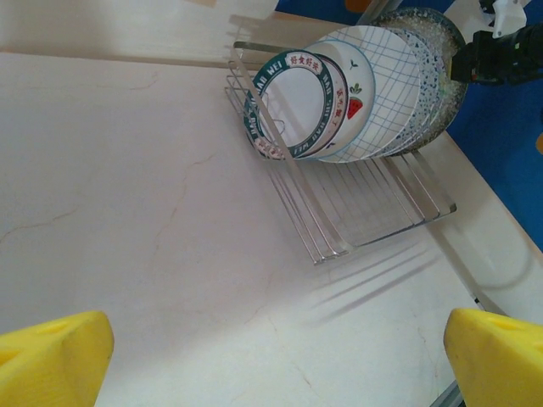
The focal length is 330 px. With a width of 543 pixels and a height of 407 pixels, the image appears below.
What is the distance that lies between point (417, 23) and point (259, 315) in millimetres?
573

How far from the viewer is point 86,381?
0.084 metres

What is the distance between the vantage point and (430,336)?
0.560 m

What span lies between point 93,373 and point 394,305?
551mm

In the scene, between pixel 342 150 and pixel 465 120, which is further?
pixel 465 120

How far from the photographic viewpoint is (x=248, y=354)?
411mm

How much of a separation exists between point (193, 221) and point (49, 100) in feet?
0.879

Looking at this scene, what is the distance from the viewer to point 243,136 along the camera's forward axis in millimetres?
612

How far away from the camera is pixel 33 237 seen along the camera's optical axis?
37.2 centimetres

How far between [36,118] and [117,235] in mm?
203

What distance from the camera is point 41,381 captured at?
69 mm

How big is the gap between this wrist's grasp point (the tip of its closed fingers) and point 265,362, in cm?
36.1

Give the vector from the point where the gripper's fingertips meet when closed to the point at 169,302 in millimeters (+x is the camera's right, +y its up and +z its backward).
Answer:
(-125, -85, -308)

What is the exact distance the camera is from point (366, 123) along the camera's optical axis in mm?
535

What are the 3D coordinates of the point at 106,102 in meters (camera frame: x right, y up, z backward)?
(-0.257, 0.156, -0.514)

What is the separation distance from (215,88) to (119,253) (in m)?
0.382

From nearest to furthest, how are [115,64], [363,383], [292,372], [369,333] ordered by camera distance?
[292,372] < [363,383] < [369,333] < [115,64]

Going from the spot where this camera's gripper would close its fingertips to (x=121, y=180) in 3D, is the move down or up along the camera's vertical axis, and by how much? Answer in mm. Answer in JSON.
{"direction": "up", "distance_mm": 66}

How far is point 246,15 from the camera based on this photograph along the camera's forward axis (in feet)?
2.081

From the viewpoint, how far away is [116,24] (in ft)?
1.743

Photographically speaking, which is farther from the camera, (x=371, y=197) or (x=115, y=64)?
(x=371, y=197)

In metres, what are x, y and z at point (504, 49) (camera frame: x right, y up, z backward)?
(0.321, 0.212, -0.456)

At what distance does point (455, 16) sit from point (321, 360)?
0.701 meters

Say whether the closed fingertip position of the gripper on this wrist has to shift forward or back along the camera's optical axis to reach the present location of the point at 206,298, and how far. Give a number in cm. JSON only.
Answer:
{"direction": "forward", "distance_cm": 33.1}

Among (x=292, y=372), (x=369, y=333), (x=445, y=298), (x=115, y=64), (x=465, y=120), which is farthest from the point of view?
(x=465, y=120)

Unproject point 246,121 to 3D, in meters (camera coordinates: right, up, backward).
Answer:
(-0.046, 0.146, -0.599)
